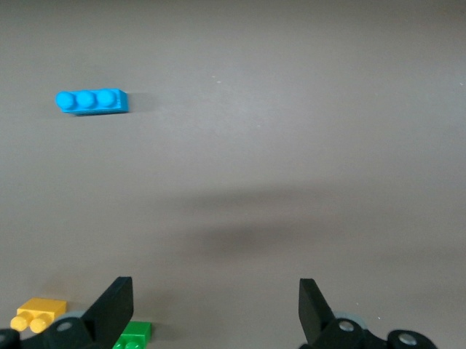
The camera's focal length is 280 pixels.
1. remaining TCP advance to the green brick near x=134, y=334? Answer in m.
It's 0.312 meters.
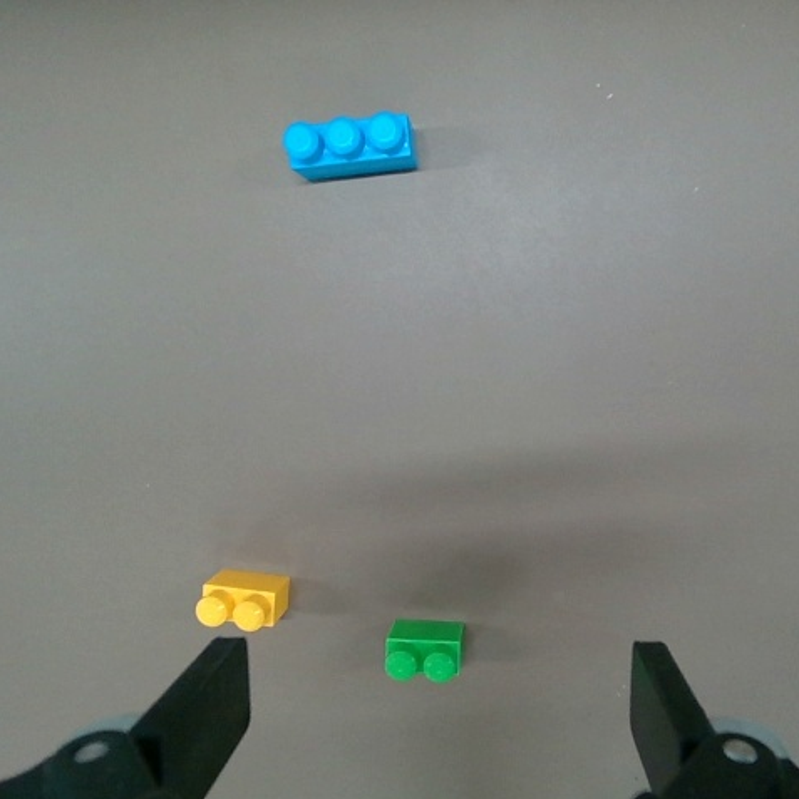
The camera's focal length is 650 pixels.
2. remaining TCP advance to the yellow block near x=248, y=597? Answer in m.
It's 0.366 meters.
